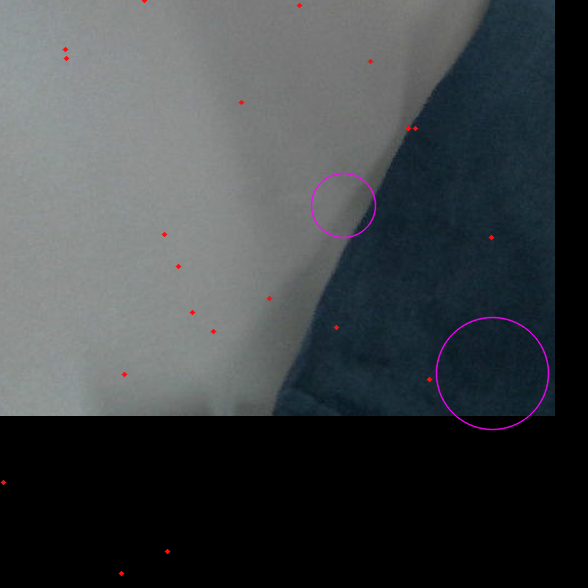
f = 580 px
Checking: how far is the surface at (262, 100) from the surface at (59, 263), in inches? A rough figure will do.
approximately 3 inches
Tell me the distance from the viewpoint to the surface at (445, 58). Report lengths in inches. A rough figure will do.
approximately 9 inches
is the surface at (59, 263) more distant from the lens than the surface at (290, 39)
no
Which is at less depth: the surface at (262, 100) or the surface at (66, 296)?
the surface at (66, 296)
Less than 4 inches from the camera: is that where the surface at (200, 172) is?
no
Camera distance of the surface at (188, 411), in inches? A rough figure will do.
approximately 7 inches
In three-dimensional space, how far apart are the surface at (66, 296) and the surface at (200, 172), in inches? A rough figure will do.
approximately 2 inches
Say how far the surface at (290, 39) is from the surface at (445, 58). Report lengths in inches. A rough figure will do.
approximately 2 inches
